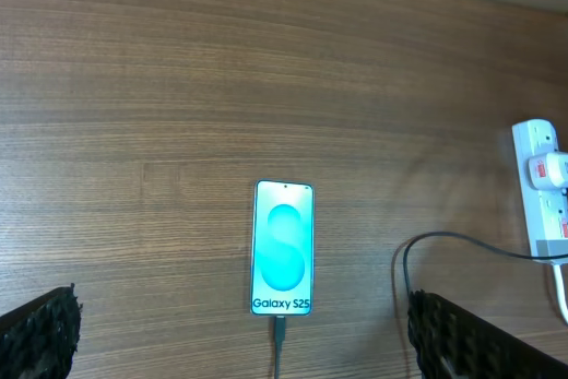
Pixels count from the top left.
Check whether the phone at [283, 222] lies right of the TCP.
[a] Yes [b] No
a
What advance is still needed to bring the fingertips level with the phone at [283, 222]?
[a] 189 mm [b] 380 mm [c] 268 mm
c
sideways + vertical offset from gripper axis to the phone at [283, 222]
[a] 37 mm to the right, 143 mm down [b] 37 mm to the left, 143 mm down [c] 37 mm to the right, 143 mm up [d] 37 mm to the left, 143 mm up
a
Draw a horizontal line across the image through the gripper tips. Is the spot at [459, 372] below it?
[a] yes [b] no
a
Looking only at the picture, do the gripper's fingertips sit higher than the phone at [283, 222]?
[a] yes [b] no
b
